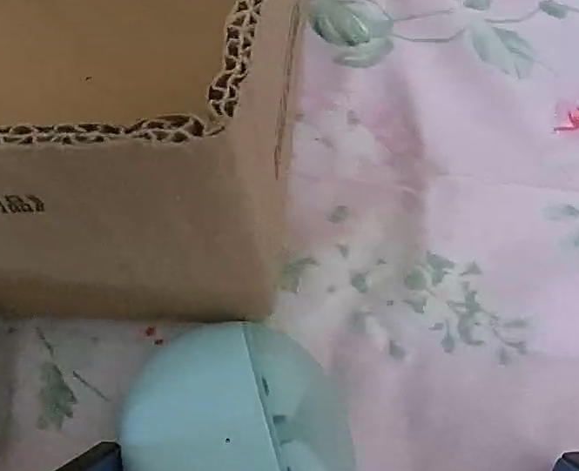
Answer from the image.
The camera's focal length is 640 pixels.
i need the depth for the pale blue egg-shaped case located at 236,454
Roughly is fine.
11cm
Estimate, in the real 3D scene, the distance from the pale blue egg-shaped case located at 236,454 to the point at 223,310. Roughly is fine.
4cm
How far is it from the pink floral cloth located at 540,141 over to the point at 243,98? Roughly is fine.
12cm
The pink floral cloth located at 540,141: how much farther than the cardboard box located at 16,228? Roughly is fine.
7cm
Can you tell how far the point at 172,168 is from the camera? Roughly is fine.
10cm
